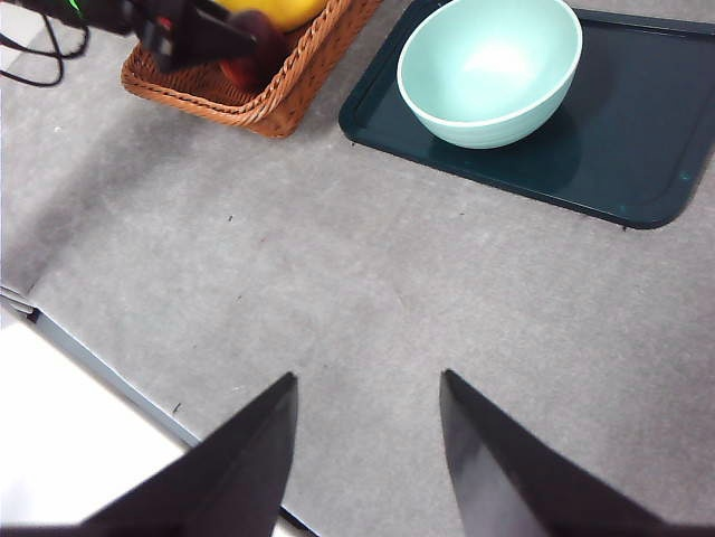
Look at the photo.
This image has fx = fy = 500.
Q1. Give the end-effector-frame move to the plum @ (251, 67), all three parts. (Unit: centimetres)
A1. Travel 9.7 centimetres to the left, 7.5 centimetres up and 35.5 centimetres forward.

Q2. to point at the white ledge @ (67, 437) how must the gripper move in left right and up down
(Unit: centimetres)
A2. 23.2 centimetres to the left and 19.4 centimetres down should do it.

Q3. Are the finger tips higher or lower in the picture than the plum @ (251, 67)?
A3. In the picture, the finger tips appear lower than the plum @ (251, 67).

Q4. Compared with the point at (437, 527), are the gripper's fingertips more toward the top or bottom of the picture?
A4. The gripper's fingertips are closer to the top edge than the point at (437, 527).

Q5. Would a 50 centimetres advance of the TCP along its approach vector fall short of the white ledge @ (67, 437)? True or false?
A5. False.

